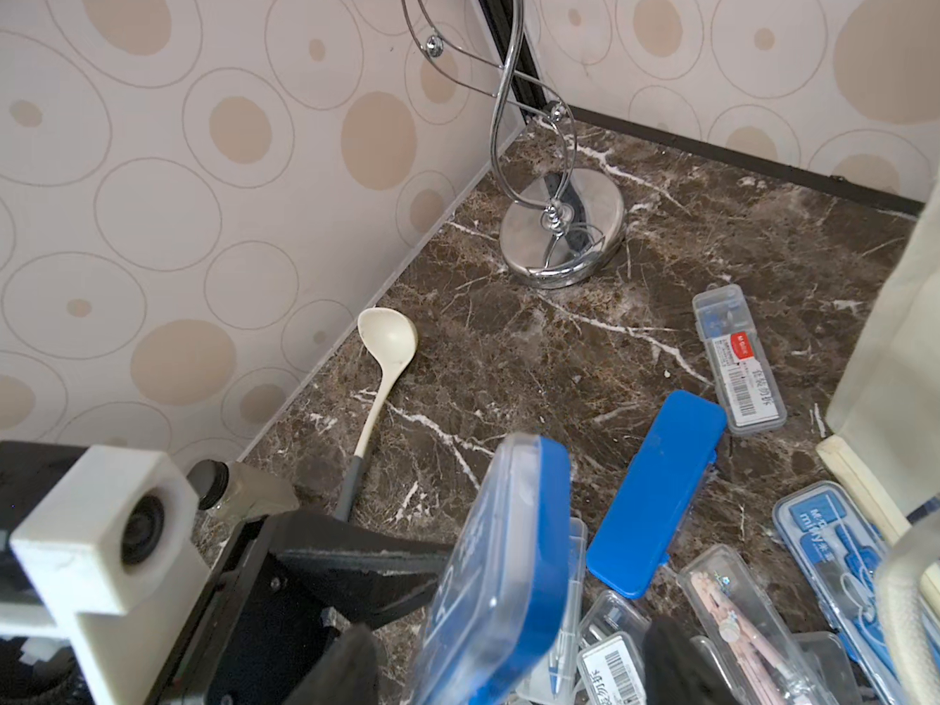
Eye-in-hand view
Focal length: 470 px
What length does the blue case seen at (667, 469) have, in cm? 15.7
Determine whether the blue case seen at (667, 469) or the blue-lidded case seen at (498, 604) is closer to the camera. blue-lidded case
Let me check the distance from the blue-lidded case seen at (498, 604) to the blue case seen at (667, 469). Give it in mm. 312
